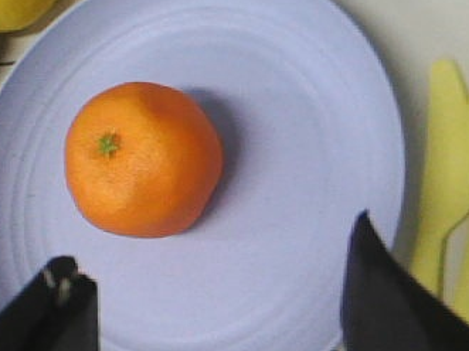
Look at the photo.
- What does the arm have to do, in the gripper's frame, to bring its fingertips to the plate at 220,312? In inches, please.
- Right: 0.2 inches, down: 5.1 inches and forward: 6.8 inches.
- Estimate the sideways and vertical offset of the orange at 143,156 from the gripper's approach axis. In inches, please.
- Left: 1.1 inches and down: 2.0 inches.
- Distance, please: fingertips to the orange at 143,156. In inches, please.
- 7.1 inches.
